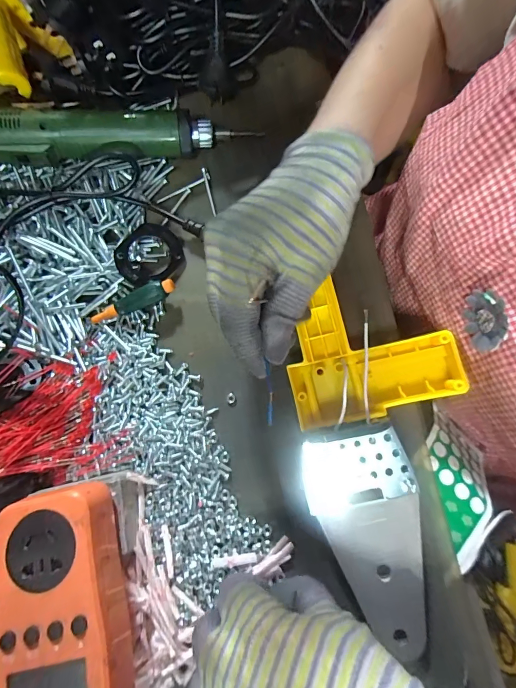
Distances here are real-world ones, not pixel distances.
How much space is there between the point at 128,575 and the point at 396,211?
0.326m

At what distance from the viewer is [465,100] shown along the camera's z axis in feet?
0.681

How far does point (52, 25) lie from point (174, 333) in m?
0.274

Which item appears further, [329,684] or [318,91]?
[318,91]

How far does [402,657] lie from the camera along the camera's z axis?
0.224 m

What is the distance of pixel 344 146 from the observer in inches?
7.77

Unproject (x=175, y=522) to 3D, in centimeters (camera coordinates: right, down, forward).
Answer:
(-5.8, 12.4, 25.9)

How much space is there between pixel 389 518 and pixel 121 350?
0.232 meters

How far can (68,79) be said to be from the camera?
0.305 m

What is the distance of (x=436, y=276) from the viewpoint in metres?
0.245

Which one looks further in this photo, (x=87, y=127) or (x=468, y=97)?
(x=87, y=127)

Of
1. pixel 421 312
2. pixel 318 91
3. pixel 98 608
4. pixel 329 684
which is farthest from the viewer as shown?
pixel 318 91

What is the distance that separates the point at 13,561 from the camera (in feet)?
0.681

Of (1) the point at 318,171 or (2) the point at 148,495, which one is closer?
(1) the point at 318,171

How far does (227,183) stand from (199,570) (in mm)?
313

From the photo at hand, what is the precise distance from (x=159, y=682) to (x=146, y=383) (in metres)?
0.190

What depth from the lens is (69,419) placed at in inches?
10.72

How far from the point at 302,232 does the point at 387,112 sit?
121mm

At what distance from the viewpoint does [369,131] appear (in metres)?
0.212

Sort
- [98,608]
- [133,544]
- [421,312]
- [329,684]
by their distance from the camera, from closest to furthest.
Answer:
[329,684] < [98,608] < [133,544] < [421,312]

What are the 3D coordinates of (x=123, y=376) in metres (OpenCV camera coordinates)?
(-0.110, 0.025, 0.288)

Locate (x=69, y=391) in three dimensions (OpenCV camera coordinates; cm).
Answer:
(-14.8, 3.5, 27.7)

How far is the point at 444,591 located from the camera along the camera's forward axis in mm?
238
